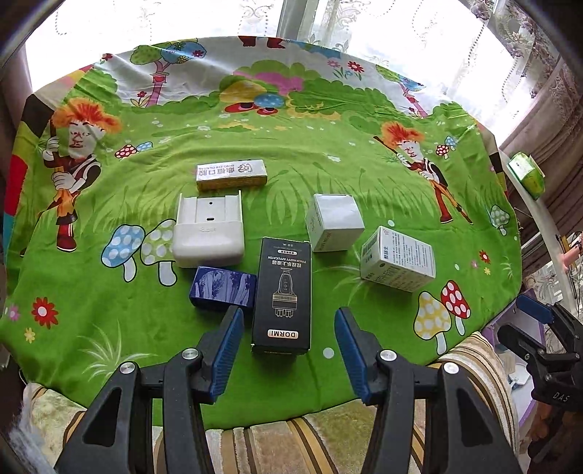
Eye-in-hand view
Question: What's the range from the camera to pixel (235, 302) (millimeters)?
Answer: 155

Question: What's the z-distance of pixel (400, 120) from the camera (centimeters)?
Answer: 39.7

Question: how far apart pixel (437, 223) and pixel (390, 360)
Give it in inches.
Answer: 11.7

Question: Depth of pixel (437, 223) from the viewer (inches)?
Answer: 11.2

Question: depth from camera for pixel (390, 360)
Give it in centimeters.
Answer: 7.0

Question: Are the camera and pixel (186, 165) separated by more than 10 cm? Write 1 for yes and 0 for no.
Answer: 1

